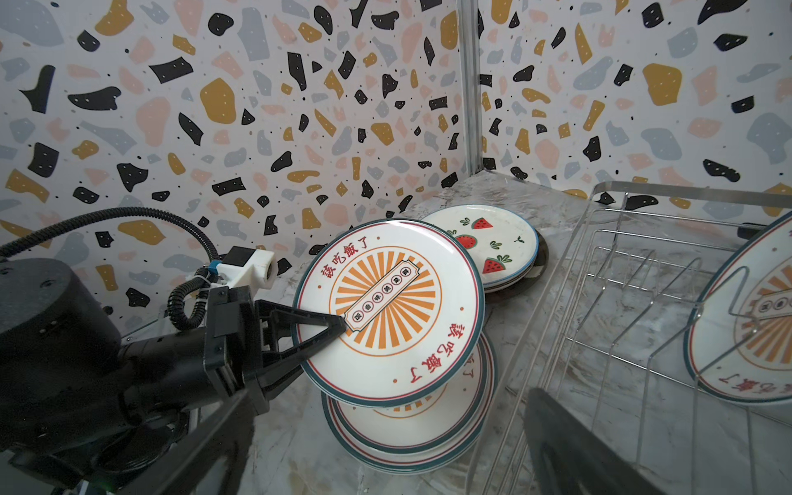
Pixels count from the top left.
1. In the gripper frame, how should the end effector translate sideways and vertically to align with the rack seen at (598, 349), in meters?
0.236 m to the right, 0.150 m down
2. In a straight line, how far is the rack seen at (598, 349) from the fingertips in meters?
0.324 m
